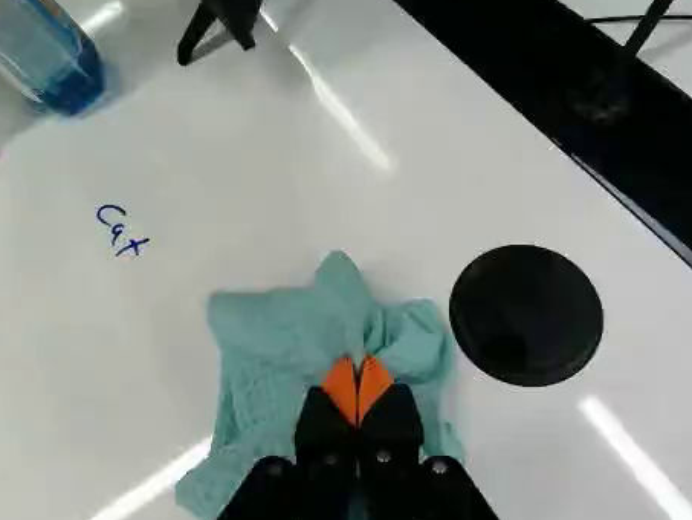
What distance is the crumpled teal cloth towel at x=271, y=328 from the camera at?
(A) 20 centimeters
(B) 31 centimeters
(C) 49 centimeters
(A)
Range to the flat black disc at x=527, y=315?
(A) 11 centimeters
(B) 42 centimeters
(C) 22 centimeters
(C)
How far is it from the crumpled teal cloth towel at x=271, y=328 over to the flat black disc at x=527, y=315?
(A) 15 centimeters
(B) 24 centimeters
(A)
How far into the scene is pixel x=468, y=409, counting from the camera?
(A) 20 centimeters
(B) 11 centimeters
(C) 36 centimeters
(A)
closer one? pixel x=20, y=268 / pixel x=43, y=481
(A) pixel x=43, y=481
(B) pixel x=20, y=268
(A)
Find the real distance, not the image one, between pixel x=524, y=214 and pixel x=20, y=268.
(A) 6 centimeters
(B) 20 centimeters
(C) 38 centimeters
(D) 11 centimeters
(C)
I'd like the distance from the camera to pixel x=28, y=499.
(A) 22 centimeters
(B) 12 centimeters
(A)
